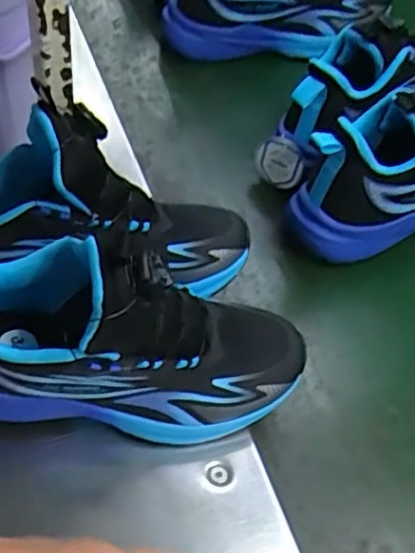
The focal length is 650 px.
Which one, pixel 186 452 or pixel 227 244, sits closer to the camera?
pixel 186 452

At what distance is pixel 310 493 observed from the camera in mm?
456

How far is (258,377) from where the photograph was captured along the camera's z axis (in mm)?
431

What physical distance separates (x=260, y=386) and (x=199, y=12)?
0.483 metres

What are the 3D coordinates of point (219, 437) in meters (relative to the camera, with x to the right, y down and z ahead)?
(0.008, 0.112, 0.447)

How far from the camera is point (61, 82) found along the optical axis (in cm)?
43.5

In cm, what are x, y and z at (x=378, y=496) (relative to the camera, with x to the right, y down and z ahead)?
(11.8, 15.5, 46.3)

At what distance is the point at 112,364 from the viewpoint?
360 millimetres

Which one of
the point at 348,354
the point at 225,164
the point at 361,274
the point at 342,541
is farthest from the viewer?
the point at 225,164

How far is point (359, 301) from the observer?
1.921 feet

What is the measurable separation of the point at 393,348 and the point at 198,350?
0.215m

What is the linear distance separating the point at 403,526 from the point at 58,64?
380 mm

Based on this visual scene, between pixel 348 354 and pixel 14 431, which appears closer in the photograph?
pixel 14 431

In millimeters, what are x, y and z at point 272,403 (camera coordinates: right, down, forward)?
(42, 87, 442)

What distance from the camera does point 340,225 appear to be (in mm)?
563

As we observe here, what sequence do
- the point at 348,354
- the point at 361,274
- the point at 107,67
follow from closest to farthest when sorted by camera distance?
the point at 348,354
the point at 361,274
the point at 107,67

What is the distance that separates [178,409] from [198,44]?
1.618 ft

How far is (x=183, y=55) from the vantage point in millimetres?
792

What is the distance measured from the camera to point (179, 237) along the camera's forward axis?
480 millimetres

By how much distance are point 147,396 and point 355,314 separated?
236 millimetres

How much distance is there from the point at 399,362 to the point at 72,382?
0.935 feet

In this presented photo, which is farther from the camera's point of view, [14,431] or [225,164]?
[225,164]

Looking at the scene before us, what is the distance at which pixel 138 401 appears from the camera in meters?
0.409
